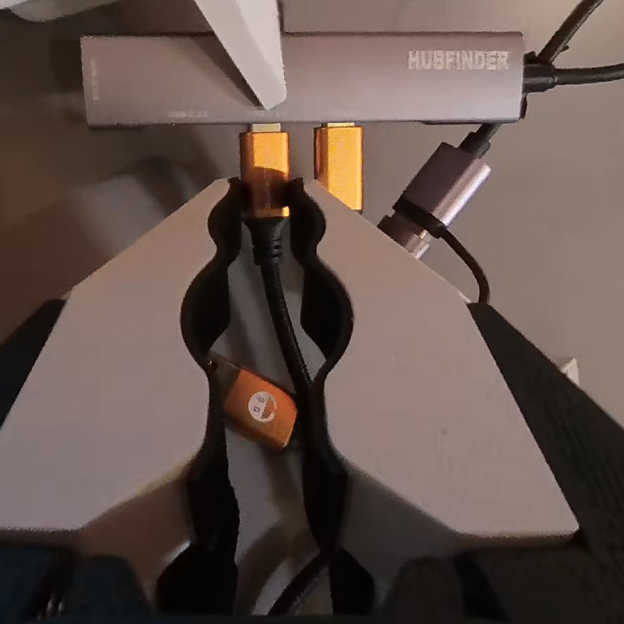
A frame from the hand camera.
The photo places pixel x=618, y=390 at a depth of 21.5 cm.
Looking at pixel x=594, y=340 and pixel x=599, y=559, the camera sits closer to pixel x=599, y=559.
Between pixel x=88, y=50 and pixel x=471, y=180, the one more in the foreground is pixel x=88, y=50.
